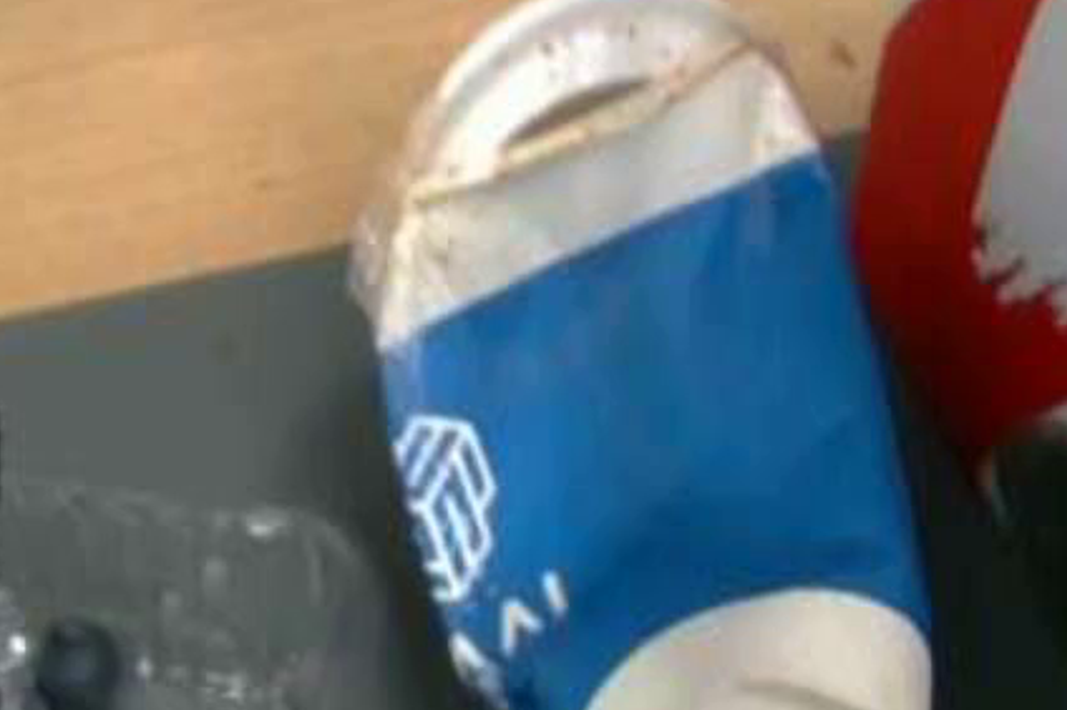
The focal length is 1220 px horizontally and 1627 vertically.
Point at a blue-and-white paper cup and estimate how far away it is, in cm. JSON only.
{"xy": [653, 487], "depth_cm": 21.7}
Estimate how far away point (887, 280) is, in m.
0.29
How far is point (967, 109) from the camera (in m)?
0.24
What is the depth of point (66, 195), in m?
0.36
